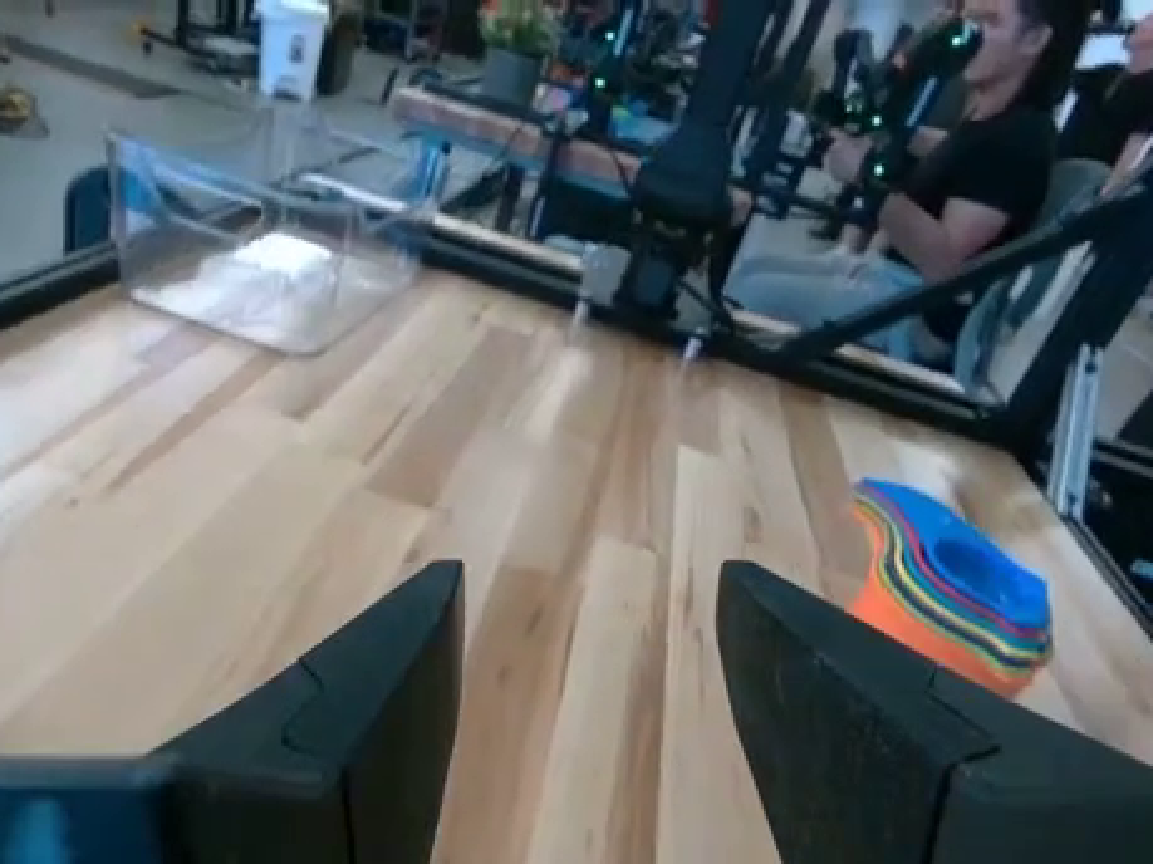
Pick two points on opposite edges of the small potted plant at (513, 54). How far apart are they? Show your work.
Physical size ≈ 13.9 cm
Edge pixels: (486, 54), (551, 54)
Size in pixels = 551 - 486 = 65 px
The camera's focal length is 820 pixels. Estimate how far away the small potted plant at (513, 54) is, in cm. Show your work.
Distance from the camera = focal length * physical size / size in pixels = 820 * 13.9 / 65 = 175.4 cm
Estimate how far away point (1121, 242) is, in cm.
66.4
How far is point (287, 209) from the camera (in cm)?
49.0
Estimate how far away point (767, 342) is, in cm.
75.1
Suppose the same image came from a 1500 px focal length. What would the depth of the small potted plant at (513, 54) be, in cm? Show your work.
Distance from the camera = focal length * physical size / size in pixels = 1500 * 13.9 / 65 = 320.8 cm
